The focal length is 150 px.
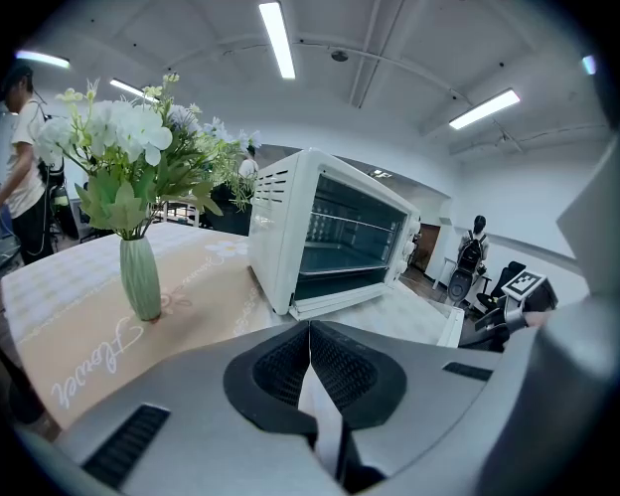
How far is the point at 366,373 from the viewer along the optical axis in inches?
2.22

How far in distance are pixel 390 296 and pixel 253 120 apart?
3868 millimetres

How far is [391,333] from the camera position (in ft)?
0.864

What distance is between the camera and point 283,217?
21.1cm

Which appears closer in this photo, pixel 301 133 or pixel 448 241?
pixel 301 133

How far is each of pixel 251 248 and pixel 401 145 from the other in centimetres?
388.8

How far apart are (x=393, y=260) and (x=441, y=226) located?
14.509 ft

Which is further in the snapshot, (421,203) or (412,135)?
(421,203)

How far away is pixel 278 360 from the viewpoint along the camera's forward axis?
0.232 ft

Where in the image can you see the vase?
[142,278]

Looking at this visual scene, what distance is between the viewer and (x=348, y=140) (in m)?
2.697

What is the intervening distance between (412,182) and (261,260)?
4.065 m

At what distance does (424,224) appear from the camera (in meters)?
3.951

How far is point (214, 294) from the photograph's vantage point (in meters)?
0.271

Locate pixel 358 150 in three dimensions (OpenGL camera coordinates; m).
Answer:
(1.010, 2.040, -2.757)

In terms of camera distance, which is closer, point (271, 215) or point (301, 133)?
point (271, 215)

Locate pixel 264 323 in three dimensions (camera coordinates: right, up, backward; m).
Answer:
(-0.078, -0.131, -0.238)

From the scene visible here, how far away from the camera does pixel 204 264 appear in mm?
371
